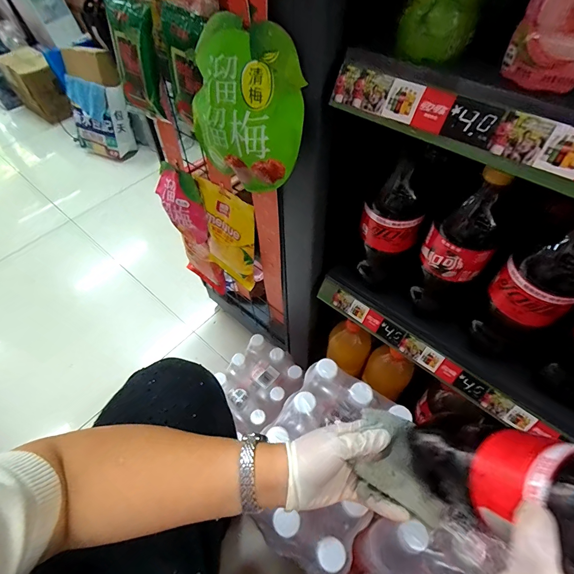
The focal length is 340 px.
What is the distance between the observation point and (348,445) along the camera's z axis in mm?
326

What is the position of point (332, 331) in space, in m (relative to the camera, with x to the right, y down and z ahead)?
(0.093, 0.091, 0.705)

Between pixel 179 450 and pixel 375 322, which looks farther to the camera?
pixel 375 322

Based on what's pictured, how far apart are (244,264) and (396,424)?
0.405 m

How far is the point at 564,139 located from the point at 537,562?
0.886 ft

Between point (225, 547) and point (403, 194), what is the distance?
80.1cm

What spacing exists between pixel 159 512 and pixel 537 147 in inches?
17.06

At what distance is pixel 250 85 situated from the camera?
35.9 centimetres

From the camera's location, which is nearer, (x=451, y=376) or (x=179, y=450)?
(x=179, y=450)

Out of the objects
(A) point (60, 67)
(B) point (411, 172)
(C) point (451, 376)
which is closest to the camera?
(B) point (411, 172)

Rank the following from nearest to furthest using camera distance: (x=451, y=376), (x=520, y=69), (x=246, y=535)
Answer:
(x=520, y=69)
(x=451, y=376)
(x=246, y=535)

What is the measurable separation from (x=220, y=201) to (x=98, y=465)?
1.445 feet

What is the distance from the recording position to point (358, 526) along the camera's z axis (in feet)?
1.390

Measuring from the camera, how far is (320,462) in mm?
321

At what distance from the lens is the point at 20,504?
0.255m

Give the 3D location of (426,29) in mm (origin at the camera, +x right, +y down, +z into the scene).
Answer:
(114, -211, 283)

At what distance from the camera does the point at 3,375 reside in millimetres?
1617

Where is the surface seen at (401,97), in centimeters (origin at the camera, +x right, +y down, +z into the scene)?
(9.9, -16.5, 29.9)

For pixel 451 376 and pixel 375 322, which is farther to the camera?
pixel 375 322

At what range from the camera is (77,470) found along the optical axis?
0.309 meters

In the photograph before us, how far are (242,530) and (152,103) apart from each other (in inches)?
33.57

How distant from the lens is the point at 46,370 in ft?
5.840

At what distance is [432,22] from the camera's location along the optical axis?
27.9 cm
